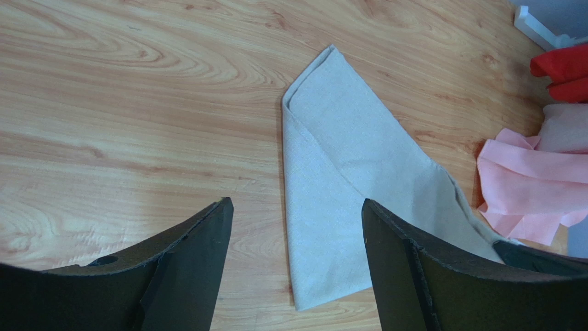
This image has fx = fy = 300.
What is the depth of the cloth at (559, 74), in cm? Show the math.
Real span ≈ 9.4 cm
Opposite edges: (559, 48), (559, 100)
Span in the image = 100 - 48 = 52 px
Depth = focal length · real span / span in the image = 300 · 9.4 / 52 = 54.2 cm
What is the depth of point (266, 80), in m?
0.379
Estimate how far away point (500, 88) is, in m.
0.616
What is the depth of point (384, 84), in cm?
47.0
